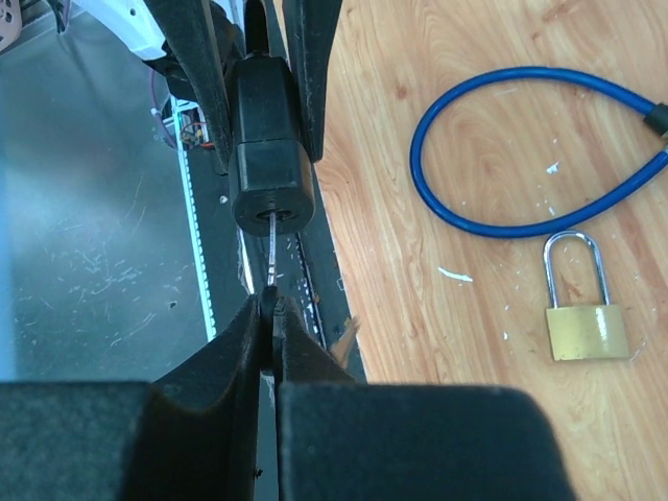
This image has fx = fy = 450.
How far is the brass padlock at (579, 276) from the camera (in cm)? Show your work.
True size ≈ 11.4 cm
Edges: (572, 231), (592, 358)
Apparent size = √((592 - 572)² + (358 - 231)²) = 129 px
Distance = focal length · true size / apparent size = 450 · 11.4 / 129 = 39.8 cm
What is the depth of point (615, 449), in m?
0.37
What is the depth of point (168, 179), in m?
0.58
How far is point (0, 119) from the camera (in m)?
0.71
